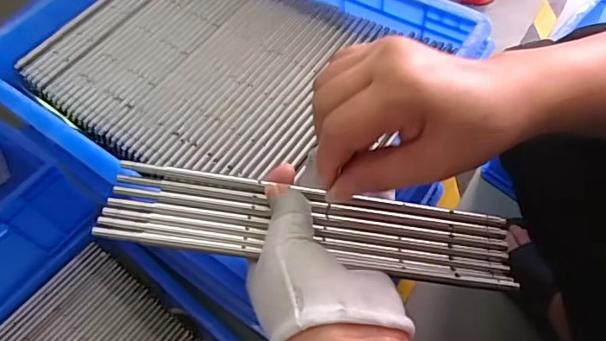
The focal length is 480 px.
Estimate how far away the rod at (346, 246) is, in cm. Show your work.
Edge pixels: (92, 233), (504, 238)
Real size ≈ 24.6 cm
Size in the image = √((504 − 92)² + (238 − 233)²) = 412 px
Depth = focal length × real size ÷ size in the image = 480 × 24.6 ÷ 412 = 28.7 cm
